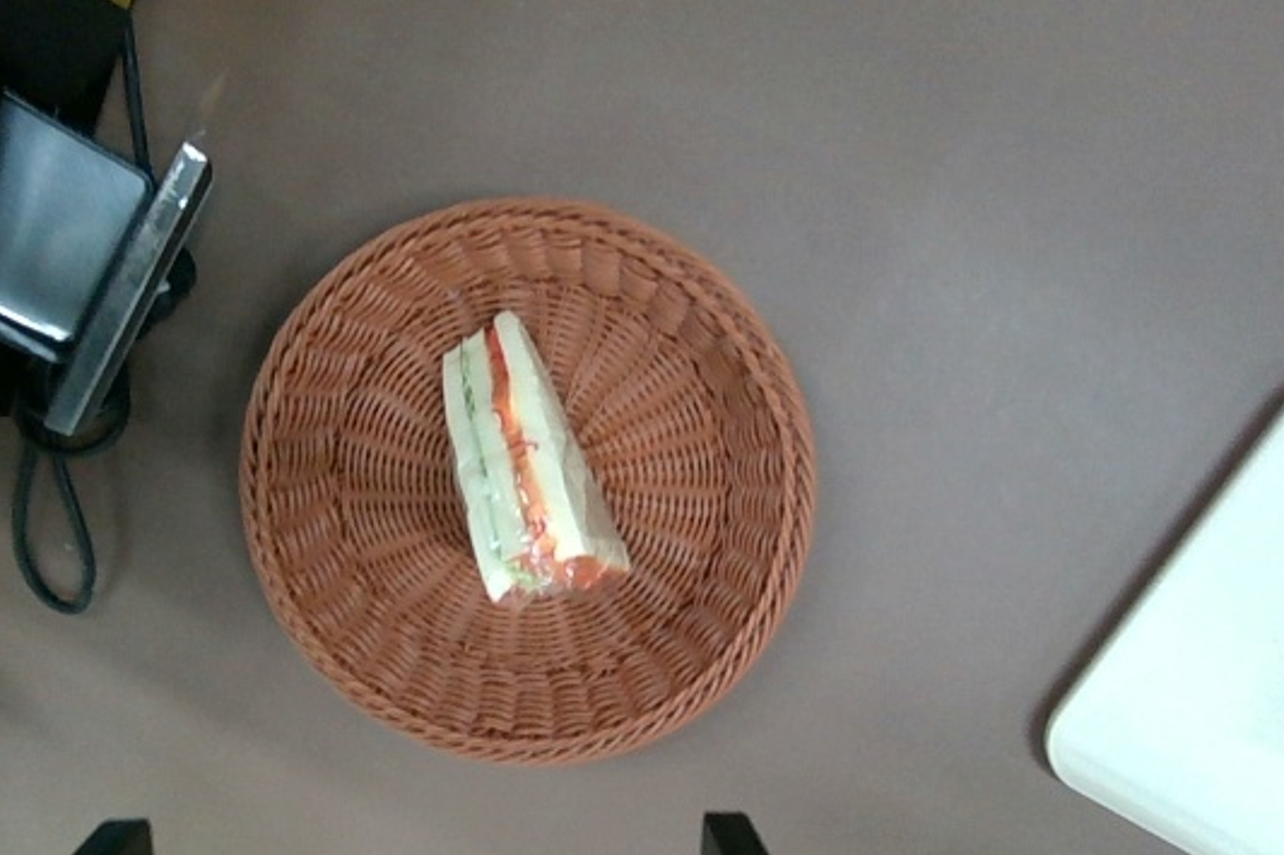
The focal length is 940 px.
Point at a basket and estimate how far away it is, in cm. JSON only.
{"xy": [357, 629], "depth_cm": 52.0}
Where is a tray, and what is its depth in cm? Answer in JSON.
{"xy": [1227, 750], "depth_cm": 53.2}
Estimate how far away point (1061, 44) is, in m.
0.458
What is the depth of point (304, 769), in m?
0.582
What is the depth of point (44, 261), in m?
0.461
